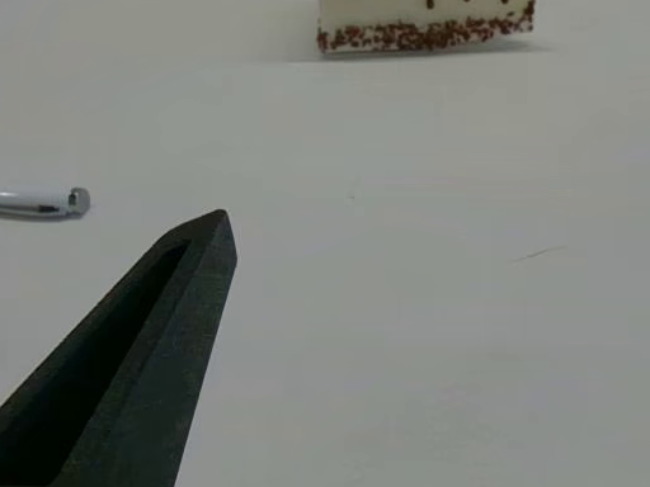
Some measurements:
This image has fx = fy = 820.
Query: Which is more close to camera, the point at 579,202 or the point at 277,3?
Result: The point at 579,202
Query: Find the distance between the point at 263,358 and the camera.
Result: 30.4 centimetres
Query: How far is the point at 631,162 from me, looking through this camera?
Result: 35.7 centimetres
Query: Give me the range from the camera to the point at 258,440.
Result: 27.9 centimetres
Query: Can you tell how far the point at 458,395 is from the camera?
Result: 28.0 centimetres
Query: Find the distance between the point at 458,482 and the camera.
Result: 25.5 centimetres
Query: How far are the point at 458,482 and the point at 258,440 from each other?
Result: 6.9 centimetres
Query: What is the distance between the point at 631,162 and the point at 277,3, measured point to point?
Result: 24.4 centimetres
